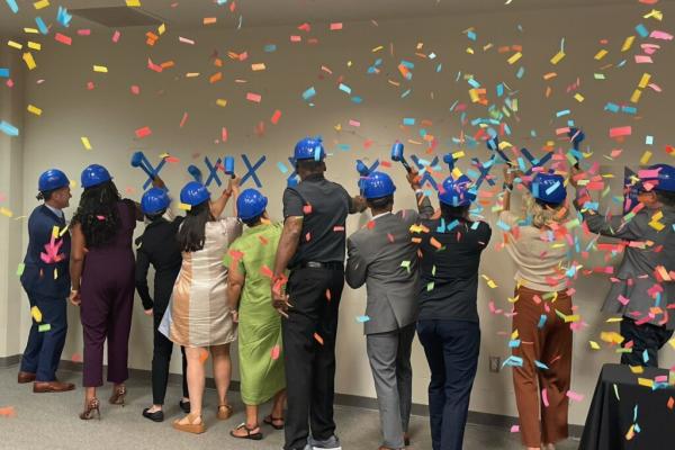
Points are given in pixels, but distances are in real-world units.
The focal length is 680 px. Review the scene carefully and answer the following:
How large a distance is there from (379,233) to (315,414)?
1.17 metres

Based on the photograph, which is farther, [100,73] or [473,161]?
[100,73]

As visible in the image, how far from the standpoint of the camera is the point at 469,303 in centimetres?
373

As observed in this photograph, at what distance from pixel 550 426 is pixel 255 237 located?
2.10m

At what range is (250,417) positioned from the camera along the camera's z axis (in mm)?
4348

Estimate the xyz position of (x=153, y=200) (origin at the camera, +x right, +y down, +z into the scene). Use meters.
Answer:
(-1.26, -0.17, 4.68)

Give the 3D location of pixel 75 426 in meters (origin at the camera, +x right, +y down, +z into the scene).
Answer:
(-1.70, 1.32, 4.44)

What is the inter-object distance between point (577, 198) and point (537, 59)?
975mm

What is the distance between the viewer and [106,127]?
18.6ft

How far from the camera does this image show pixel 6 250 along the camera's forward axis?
5.82 metres

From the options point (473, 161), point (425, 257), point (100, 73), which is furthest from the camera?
point (100, 73)

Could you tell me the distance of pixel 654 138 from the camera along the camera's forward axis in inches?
165

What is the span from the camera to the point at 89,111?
5.71m

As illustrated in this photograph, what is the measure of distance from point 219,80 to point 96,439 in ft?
8.95

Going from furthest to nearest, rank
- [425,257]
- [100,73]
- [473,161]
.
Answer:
[100,73] > [473,161] > [425,257]

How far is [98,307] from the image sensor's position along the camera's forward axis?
15.5 feet

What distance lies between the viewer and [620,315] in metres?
4.18

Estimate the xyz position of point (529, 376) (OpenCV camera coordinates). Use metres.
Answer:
(1.11, 0.87, 3.93)

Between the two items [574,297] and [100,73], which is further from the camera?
[100,73]

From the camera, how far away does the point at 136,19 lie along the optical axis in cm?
499

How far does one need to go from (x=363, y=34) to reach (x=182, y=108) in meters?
1.58

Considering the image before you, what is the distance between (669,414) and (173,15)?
3.91 metres

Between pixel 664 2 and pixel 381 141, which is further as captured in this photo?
pixel 381 141
